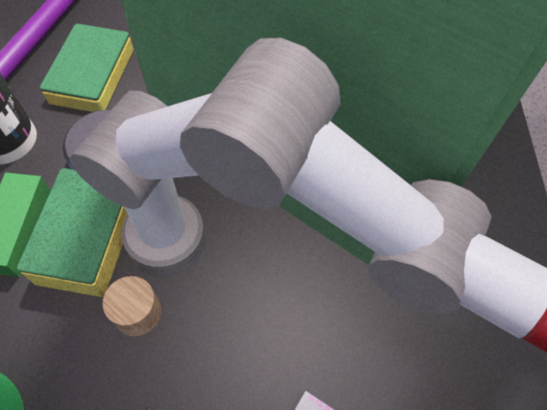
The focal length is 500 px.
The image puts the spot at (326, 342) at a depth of 18 inches.
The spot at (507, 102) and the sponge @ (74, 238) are 15 inches apart.
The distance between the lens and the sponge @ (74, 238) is 18 inches.
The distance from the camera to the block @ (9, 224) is 19 inches.
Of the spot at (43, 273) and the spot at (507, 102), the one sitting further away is the spot at (43, 273).
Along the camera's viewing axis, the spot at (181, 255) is 18 inches out.
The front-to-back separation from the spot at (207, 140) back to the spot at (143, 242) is 9 inches.
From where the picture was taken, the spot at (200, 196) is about 21 inches away.
